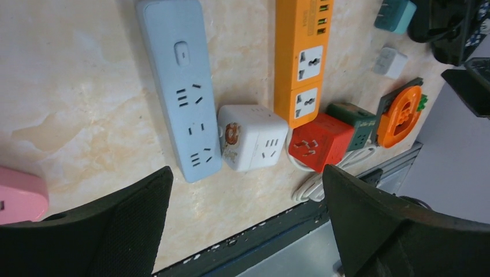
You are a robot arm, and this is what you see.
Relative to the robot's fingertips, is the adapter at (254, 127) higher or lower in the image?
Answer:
Higher.
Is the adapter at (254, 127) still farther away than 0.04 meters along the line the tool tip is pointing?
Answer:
Yes.
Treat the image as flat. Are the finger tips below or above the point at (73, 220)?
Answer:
Above.
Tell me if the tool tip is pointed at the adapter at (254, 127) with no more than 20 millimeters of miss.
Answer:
No.
